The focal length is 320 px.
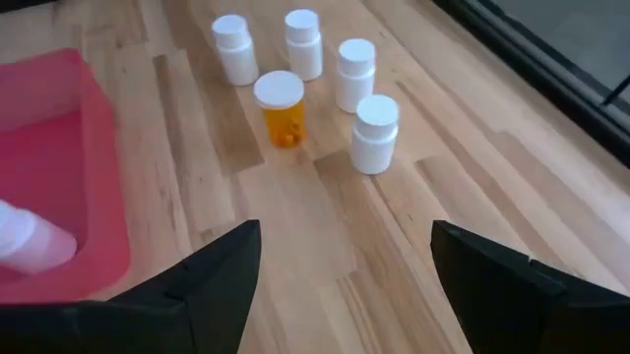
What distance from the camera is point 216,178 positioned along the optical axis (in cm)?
31.8

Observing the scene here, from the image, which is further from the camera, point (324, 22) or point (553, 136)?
point (324, 22)

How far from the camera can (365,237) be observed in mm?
279

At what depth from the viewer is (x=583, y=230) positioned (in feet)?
0.90

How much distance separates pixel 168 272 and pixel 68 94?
1.329 feet

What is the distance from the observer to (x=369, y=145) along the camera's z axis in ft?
0.91

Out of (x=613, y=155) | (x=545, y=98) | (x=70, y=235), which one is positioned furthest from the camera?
(x=545, y=98)

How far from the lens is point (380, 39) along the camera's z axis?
0.43 meters

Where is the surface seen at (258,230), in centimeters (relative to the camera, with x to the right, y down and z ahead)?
(-2.0, 1.7, 10.2)

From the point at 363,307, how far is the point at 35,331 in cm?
23.8

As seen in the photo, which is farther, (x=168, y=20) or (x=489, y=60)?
(x=168, y=20)

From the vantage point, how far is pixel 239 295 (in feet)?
0.28

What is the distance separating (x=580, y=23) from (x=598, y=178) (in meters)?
1.53

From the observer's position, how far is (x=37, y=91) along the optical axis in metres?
0.35

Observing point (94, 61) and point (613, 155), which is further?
point (94, 61)

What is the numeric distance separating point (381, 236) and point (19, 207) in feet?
1.15

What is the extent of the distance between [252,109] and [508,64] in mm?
317

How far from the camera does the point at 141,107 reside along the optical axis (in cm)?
37.7

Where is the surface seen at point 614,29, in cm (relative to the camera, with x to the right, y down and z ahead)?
(119.2, -60.1, 128.5)

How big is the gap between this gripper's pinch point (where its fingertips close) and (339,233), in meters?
0.17

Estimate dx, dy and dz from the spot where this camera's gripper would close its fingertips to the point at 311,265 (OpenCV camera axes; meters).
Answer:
(-0.018, 0.055, 0.159)

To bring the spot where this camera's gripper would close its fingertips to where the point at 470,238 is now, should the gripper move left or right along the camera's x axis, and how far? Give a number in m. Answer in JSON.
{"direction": "right", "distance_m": 0.032}

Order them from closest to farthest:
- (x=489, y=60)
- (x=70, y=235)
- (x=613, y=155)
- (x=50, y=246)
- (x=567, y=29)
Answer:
(x=50, y=246) < (x=70, y=235) < (x=613, y=155) < (x=489, y=60) < (x=567, y=29)

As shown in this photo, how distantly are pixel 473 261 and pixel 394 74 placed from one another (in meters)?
0.35

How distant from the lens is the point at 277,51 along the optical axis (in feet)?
1.39

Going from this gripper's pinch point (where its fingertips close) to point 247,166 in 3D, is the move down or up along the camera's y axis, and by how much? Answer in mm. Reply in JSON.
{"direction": "up", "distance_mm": 30}

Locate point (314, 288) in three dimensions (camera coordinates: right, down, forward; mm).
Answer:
(-5, 89, 257)
